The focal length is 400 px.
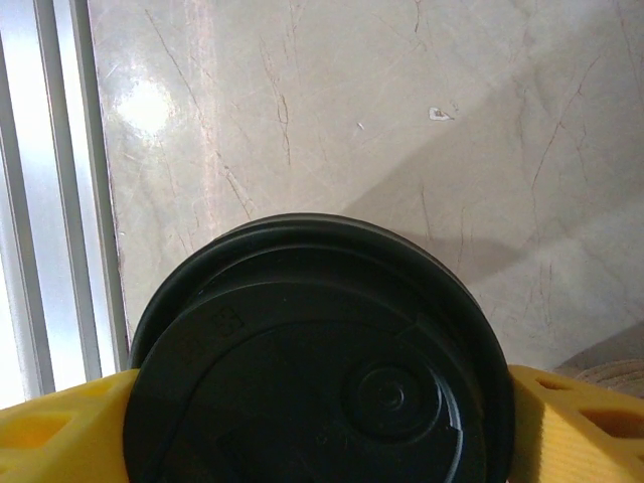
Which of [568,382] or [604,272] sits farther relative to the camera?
[604,272]

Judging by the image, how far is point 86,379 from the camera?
222mm

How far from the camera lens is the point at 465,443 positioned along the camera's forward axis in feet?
0.241

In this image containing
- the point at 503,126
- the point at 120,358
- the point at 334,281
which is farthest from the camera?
the point at 120,358

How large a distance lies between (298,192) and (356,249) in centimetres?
11.1

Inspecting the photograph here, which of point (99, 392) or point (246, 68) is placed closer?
point (99, 392)

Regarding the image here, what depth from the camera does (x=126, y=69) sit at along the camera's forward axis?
7.49 inches

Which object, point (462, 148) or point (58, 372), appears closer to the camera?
point (462, 148)

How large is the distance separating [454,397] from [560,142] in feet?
0.497

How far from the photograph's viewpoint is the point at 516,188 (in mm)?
181

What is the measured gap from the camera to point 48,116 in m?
0.198

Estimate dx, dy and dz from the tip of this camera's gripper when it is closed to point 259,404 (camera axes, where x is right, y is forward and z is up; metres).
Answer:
(-0.013, -0.017, 0.004)

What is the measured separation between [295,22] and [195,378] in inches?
6.44

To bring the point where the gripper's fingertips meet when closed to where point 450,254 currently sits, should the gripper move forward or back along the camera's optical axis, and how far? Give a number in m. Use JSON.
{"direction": "forward", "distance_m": 0.096}

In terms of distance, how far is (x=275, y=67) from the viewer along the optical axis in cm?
18.3

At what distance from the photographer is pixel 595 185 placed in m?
0.177

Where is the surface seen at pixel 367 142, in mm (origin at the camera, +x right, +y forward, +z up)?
(23, 184, 47)

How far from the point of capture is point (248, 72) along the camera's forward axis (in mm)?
185

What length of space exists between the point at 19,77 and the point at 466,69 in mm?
217

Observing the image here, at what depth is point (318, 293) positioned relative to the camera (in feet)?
0.238

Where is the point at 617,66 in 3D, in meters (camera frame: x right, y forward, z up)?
(0.129, 0.168, 0.075)

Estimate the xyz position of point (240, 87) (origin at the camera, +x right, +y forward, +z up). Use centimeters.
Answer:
(-3.6, 18.6, 7.4)

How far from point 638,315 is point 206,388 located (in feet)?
0.669

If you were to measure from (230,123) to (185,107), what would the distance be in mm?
24

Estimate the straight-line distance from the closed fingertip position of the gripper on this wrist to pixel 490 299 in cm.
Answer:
12.8

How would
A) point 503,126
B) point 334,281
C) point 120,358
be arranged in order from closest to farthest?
1. point 334,281
2. point 503,126
3. point 120,358

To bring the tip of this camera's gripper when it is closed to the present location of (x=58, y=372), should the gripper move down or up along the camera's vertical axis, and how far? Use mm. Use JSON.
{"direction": "down", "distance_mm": 39}
